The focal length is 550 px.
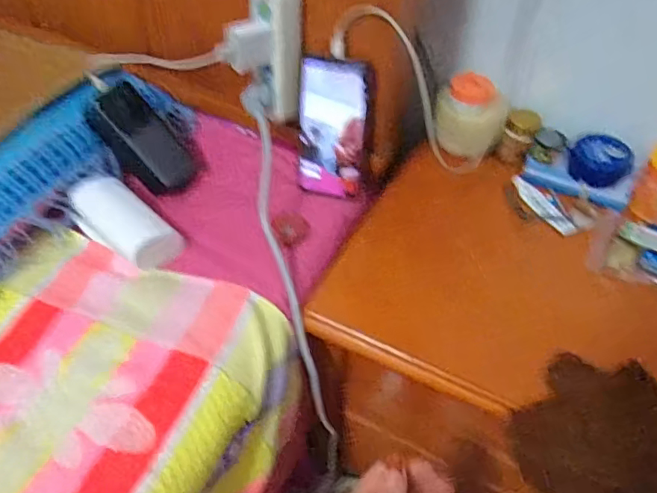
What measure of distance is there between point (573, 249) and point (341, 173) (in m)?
0.284

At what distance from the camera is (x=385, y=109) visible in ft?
2.075

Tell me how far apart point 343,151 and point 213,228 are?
177 millimetres

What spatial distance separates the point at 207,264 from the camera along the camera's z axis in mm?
611

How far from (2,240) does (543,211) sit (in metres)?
0.610

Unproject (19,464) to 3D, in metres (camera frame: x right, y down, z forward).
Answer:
(-0.253, 0.178, 0.446)

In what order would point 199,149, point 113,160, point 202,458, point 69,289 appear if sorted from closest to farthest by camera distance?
point 202,458
point 69,289
point 113,160
point 199,149

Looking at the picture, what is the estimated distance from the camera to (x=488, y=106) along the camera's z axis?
2.241 ft

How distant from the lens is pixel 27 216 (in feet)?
1.897

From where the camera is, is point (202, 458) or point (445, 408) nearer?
point (202, 458)

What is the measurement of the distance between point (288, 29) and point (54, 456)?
1.493 ft

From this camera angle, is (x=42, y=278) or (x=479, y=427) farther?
(x=479, y=427)

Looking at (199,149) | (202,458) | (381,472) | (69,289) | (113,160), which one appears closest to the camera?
(381,472)

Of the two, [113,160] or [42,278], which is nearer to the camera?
[42,278]

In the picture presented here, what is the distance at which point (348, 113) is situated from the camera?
594 millimetres

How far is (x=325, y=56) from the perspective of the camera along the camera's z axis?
580mm

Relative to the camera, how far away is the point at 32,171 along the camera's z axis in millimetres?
583

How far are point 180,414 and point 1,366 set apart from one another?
0.176 m

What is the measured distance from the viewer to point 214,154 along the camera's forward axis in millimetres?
707

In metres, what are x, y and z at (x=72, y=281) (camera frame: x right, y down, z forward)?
(-0.264, 0.037, 0.564)

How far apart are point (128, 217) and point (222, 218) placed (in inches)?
4.41

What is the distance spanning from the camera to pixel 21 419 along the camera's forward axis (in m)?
0.472

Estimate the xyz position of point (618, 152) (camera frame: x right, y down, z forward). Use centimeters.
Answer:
(35.4, -11.4, 66.8)
